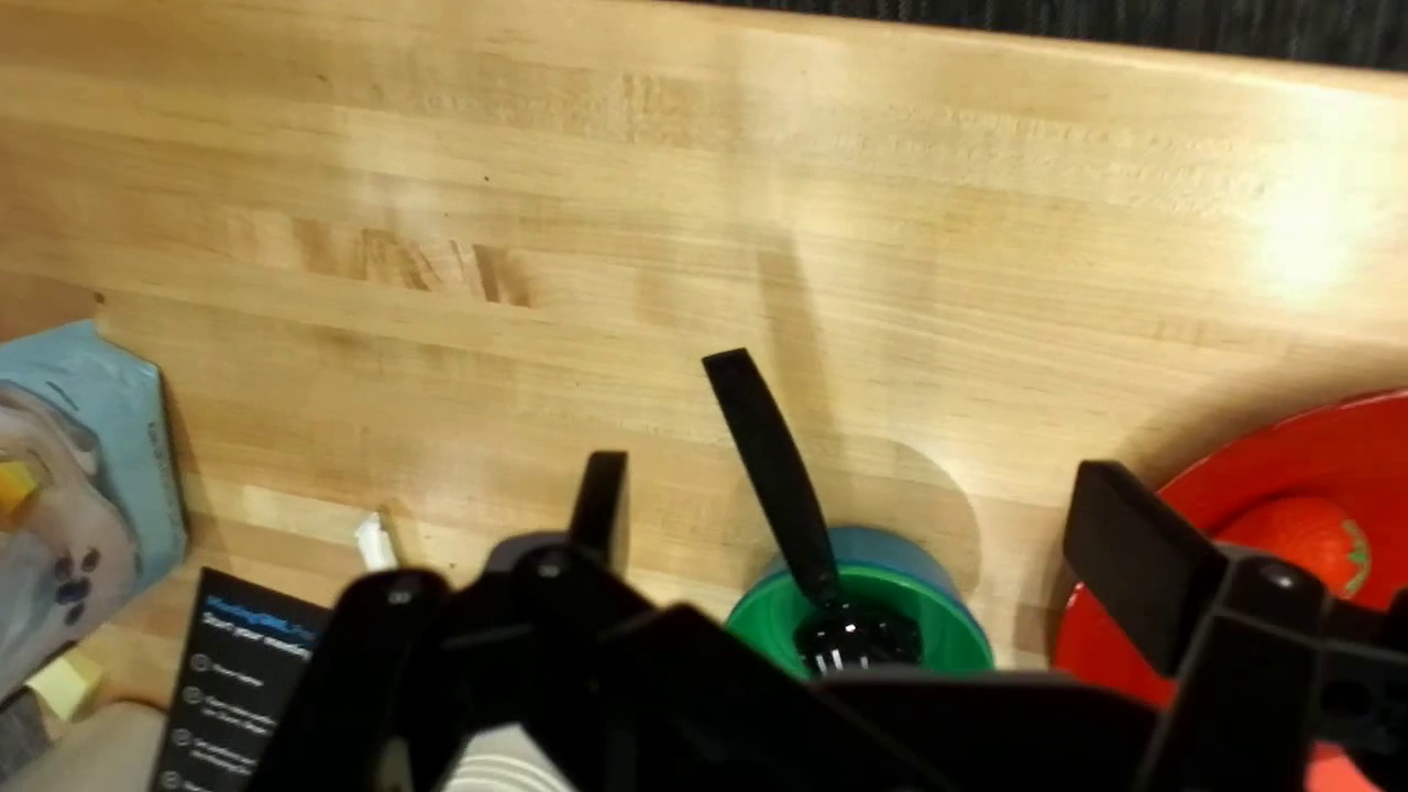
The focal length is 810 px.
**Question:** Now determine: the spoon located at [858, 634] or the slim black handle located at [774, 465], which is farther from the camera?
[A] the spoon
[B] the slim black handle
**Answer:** [A]

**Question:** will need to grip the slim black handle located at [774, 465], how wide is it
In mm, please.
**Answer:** 20 mm

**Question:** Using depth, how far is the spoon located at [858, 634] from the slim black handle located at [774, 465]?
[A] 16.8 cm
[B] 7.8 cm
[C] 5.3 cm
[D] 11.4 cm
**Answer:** [D]

